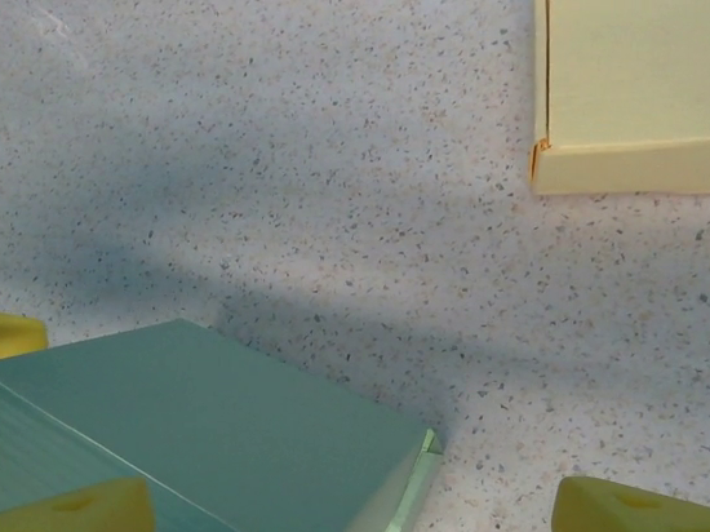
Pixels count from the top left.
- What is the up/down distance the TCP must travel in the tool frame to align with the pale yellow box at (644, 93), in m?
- It's 0.062 m up.
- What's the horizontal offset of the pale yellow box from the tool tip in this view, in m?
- Approximately 0.133 m to the right.
